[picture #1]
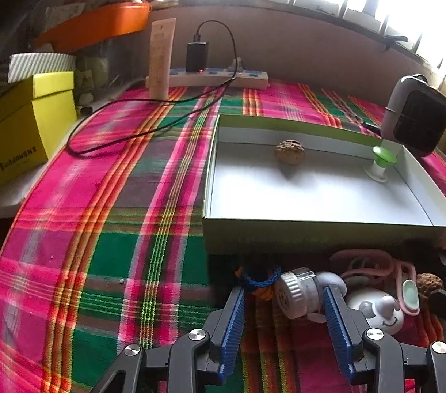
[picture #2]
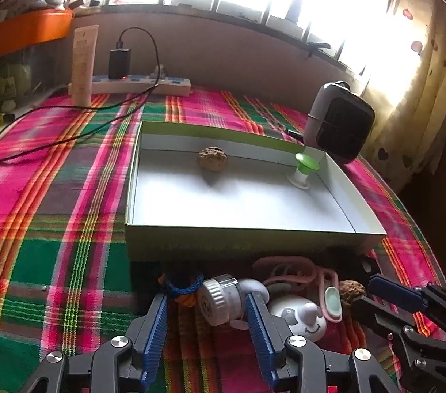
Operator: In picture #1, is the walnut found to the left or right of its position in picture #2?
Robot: Right
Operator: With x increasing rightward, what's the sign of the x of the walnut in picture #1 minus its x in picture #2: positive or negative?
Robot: Positive
